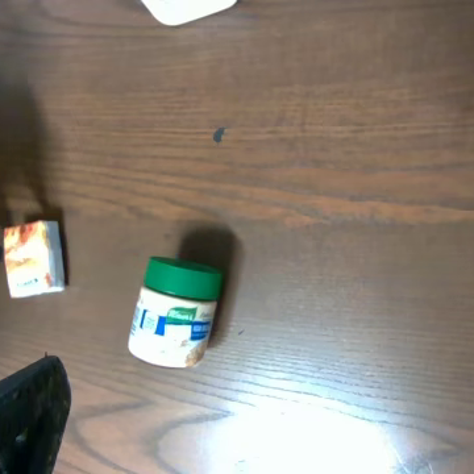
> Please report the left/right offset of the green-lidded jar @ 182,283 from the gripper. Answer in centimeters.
left by 7.8 cm
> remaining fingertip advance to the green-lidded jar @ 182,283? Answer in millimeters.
229 mm
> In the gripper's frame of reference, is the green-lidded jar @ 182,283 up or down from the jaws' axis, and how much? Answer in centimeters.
down by 11.0 cm
